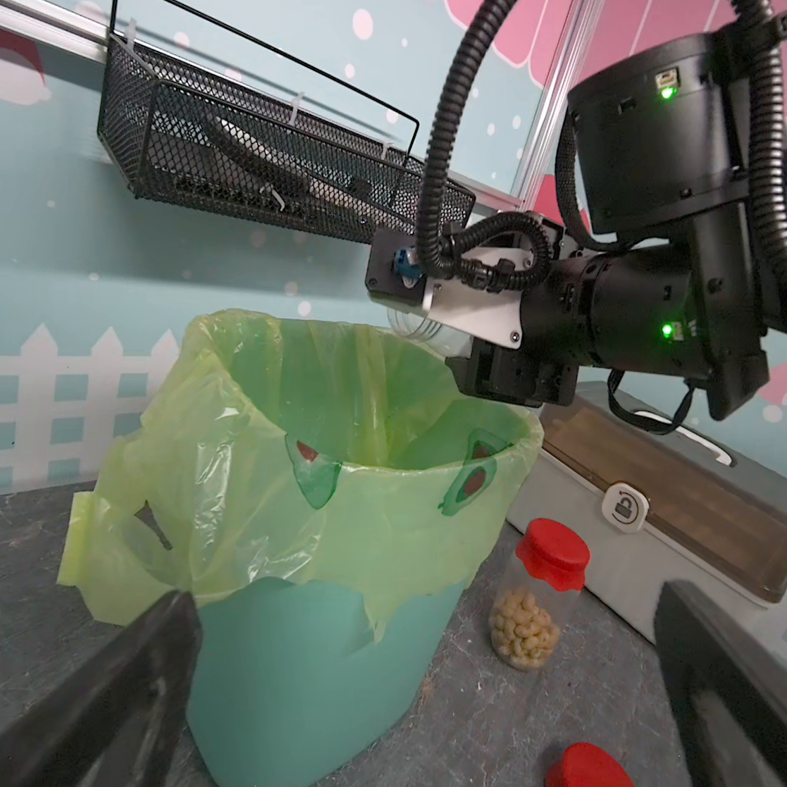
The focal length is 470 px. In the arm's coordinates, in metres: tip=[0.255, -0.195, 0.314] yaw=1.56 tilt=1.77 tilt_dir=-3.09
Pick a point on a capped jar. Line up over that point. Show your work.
Capped jar: at (533, 600)
Where the gripper would land: below the image
Gap right in the image ≈ 0.180 m
Gap up in the image ≈ 0.309 m
Image right, in the arm's axes = (cos(yaw), sin(yaw)) = (cos(1.56), sin(1.56)) = (0.011, 1.000)
Image up, in the arm's axes = (-sin(yaw), cos(yaw)) = (-1.000, 0.011)
Move = gap right × image right + gap up × image up = 0.180 × (0.011, 1.000) + 0.309 × (-1.000, 0.011) = (-0.307, 0.183) m
Goal = tip + move = (0.255, -0.195) + (-0.307, 0.183) = (-0.052, -0.012) m
Distance to move = √((-0.307)² + 0.183²) = 0.357 m
Already lined up (within 0.02 m)? 0.357 ≥ 0.02, so no
